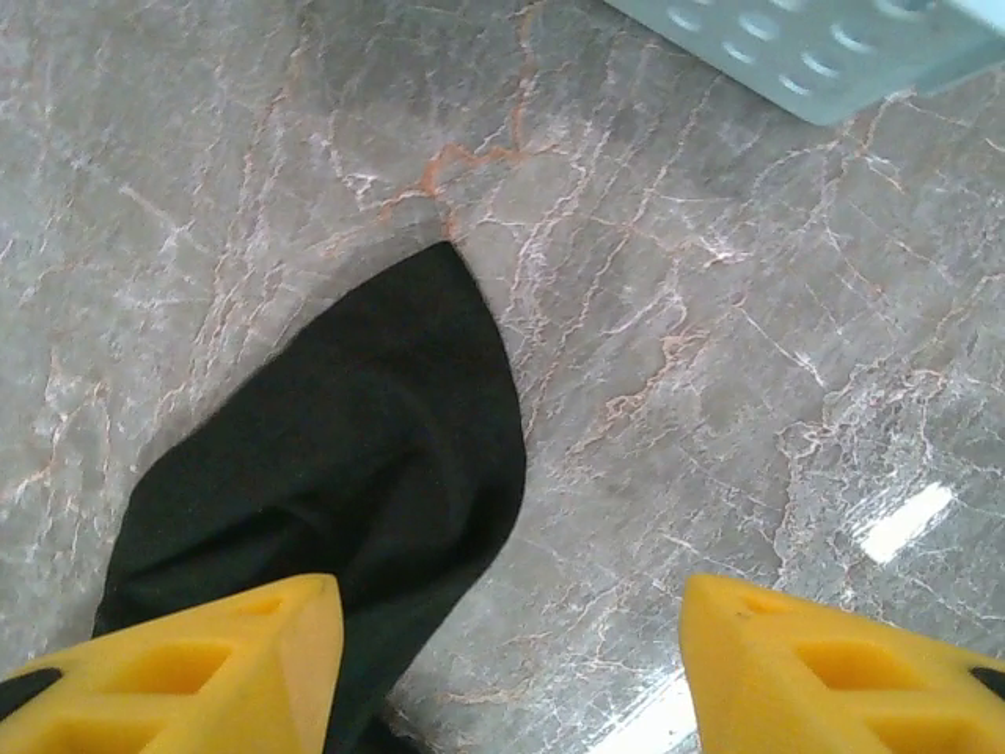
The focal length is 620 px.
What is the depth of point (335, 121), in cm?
17.4
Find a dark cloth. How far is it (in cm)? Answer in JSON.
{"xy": [365, 462], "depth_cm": 18.1}
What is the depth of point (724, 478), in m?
0.178
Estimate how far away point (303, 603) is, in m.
0.079
